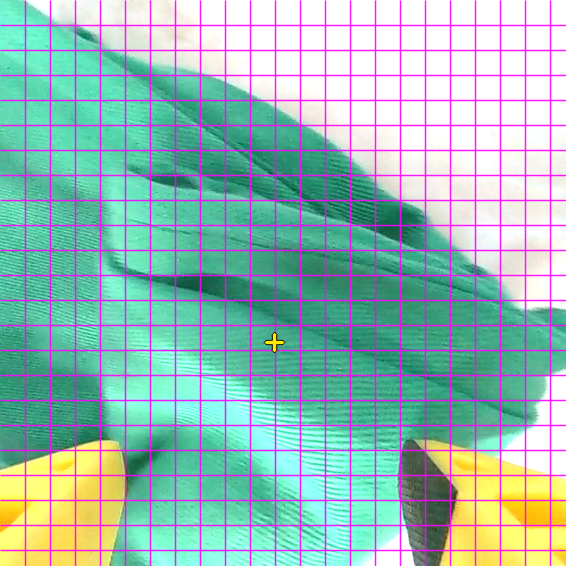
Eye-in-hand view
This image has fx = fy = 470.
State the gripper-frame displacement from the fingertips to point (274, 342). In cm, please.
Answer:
I'd say 0.3 cm right, 0.9 cm up and 3.1 cm forward.
